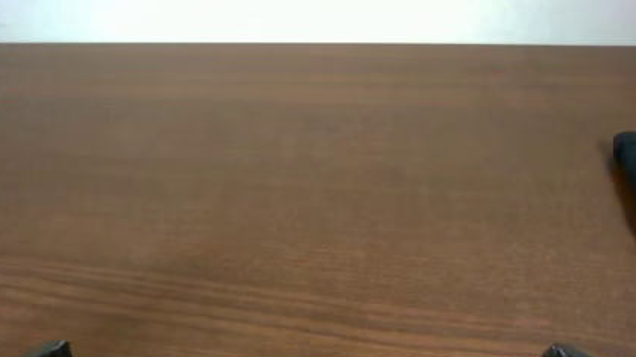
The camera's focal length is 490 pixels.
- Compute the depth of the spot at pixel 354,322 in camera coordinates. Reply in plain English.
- Looks like 286 millimetres.
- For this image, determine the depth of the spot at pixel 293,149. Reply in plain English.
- Approximately 430 millimetres.
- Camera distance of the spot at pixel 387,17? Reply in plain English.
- Roughly 583 millimetres from the viewpoint.
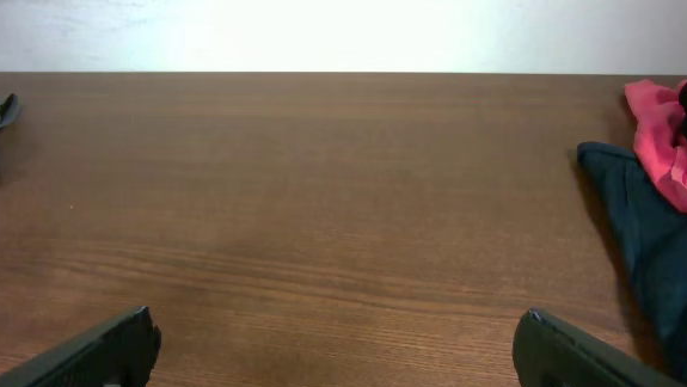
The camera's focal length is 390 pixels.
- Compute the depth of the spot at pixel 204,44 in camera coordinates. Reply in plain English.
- Looks like 606 millimetres.
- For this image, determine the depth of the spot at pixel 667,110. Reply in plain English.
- Approximately 402 millimetres.
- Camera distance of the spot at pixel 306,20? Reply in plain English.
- Roughly 563 millimetres from the viewpoint.
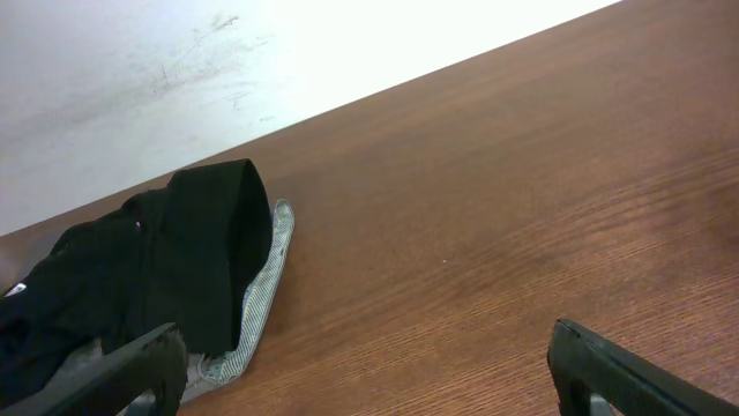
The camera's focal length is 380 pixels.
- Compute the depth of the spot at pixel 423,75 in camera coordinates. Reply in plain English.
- Looks like 613 millimetres.
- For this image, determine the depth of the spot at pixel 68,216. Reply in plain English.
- Approximately 587 millimetres.
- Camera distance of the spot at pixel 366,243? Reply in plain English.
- Roughly 353 millimetres from the viewpoint.
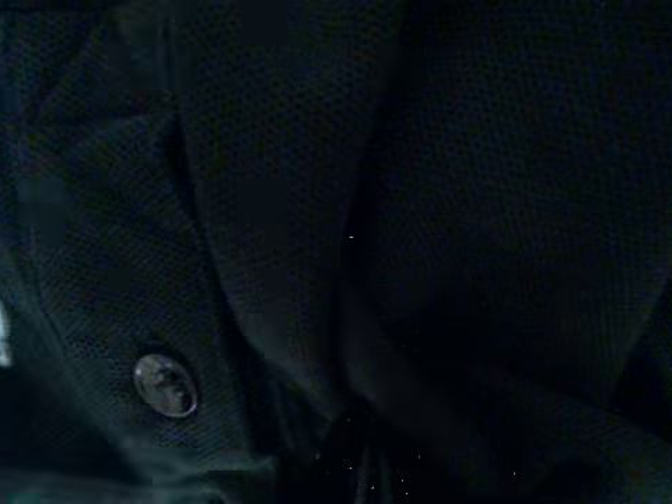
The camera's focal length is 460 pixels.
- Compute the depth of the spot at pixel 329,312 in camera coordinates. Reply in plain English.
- Looks like 83 millimetres.
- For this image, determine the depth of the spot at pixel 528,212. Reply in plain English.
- Approximately 67 millimetres.
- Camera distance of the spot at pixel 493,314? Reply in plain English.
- Roughly 76 millimetres from the viewpoint.
